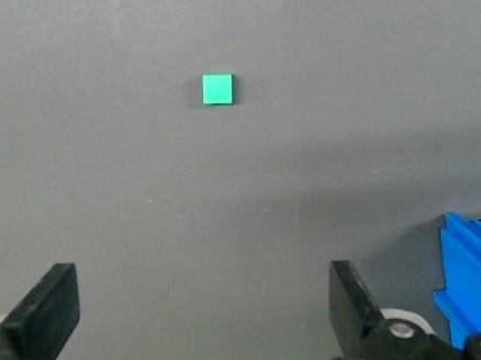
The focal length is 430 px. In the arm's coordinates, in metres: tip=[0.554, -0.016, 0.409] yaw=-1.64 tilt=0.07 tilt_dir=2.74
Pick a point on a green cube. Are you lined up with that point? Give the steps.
Green cube: at (218, 85)
Going straight down, the gripper lands at: (231, 128)
Offset right in the picture ≈ -0.015 m
Offset up in the picture ≈ 0.058 m
Picture right, in the arm's axes = (cos(yaw), sin(yaw)) = (cos(-1.64), sin(-1.64)) = (-0.069, -0.998)
Picture up, in the arm's axes = (-sin(yaw), cos(yaw)) = (0.998, -0.069)
Move = offset right × picture right + offset up × picture up = -0.015 × (-0.069, -0.998) + 0.058 × (0.998, -0.069) = (0.059, 0.011) m
Goal = tip + move = (0.554, -0.016) + (0.059, 0.011) = (0.613, -0.005) m
Length of the move = √(0.059² + 0.011²) = 0.060 m
Lined up (within 0.02 m)? 0.060 ≥ 0.02, so no
